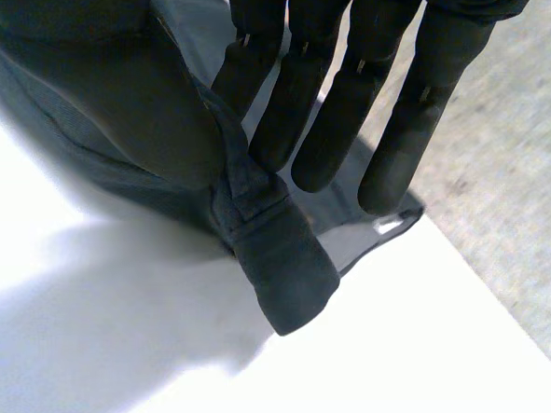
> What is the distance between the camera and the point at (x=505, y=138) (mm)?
543 mm
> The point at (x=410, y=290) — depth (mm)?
424 mm
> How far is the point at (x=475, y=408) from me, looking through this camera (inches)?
14.9 in
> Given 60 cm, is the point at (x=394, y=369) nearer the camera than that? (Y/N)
Y
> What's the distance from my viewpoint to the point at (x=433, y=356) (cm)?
38.2 cm
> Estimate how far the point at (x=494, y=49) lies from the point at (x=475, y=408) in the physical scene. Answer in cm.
47.7 cm
